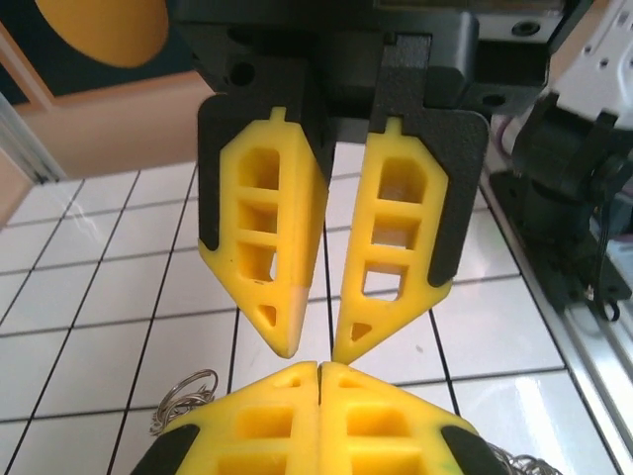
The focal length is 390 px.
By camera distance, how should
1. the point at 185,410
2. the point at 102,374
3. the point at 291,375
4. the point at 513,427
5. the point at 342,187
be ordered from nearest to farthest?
the point at 291,375 < the point at 513,427 < the point at 185,410 < the point at 102,374 < the point at 342,187

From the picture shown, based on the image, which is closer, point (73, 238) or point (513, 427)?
point (513, 427)

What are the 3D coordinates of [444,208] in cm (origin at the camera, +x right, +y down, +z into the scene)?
(3.0, -0.7, 9.0)

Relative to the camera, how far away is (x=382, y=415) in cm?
7.2

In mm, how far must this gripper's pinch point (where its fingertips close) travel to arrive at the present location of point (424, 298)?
32

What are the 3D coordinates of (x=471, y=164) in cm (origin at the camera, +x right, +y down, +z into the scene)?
(3.5, -1.7, 8.7)

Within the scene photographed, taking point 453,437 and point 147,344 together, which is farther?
point 147,344

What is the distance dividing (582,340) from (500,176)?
223 millimetres

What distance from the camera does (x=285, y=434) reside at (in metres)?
0.07

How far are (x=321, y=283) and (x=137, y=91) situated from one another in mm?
459

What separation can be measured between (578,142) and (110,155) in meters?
0.71

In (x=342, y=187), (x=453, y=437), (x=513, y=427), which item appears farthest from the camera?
(x=342, y=187)

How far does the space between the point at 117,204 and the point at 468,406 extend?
0.54 m

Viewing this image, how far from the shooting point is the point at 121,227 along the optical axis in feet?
1.82

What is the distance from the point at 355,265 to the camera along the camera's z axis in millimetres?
95

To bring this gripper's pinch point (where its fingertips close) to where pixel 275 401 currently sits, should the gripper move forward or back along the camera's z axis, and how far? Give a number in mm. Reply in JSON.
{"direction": "back", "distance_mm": 21}

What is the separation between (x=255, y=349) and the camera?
391 millimetres

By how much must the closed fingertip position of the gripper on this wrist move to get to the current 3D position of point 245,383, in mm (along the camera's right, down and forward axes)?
(-66, 102, 275)

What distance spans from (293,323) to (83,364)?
0.40 m

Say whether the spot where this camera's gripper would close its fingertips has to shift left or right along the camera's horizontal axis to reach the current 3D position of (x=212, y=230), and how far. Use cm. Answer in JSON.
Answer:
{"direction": "left", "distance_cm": 2.8}

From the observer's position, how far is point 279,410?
71mm

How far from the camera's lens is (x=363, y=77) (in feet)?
0.34

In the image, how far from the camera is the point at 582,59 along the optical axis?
306mm

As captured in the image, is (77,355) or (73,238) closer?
(77,355)

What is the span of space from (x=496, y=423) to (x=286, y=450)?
1.035 ft

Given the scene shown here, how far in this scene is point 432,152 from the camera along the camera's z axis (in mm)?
88

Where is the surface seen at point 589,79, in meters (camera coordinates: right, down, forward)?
(0.215, -0.125, 0.303)
